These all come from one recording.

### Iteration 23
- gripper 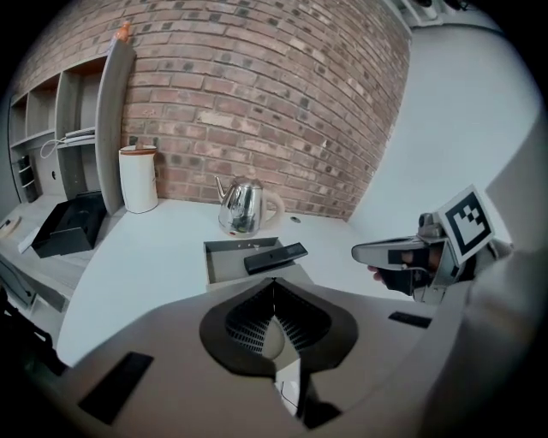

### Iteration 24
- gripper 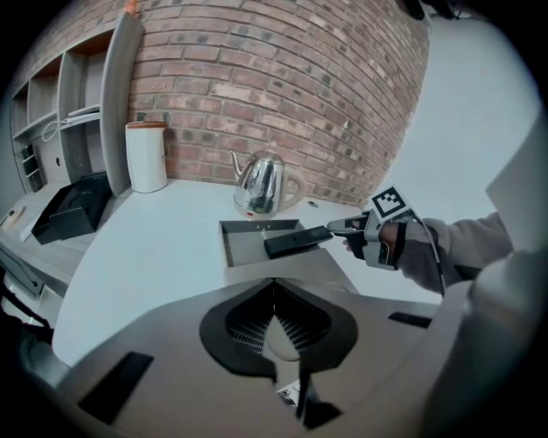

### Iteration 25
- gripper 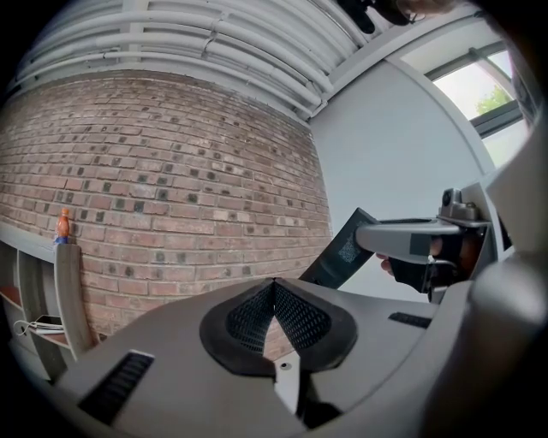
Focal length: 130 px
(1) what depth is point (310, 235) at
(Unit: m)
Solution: 0.775 m
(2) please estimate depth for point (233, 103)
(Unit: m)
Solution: 0.680 m
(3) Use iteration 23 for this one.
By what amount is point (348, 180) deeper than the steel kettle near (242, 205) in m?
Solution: 0.330 m
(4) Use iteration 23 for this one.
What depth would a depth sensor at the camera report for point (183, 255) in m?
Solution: 0.293 m
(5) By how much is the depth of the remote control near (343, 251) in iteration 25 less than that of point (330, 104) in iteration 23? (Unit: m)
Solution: 0.300 m
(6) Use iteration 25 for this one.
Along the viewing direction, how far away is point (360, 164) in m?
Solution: 0.778 m
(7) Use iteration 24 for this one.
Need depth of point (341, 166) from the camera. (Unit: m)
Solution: 0.583 m
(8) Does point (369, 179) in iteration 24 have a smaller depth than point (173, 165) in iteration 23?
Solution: No
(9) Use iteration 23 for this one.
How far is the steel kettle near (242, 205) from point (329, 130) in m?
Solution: 0.519 m
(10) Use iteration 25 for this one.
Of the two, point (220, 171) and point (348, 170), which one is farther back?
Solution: Point (348, 170)
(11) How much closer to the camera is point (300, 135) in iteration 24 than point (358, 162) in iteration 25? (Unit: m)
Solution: 0.338 m
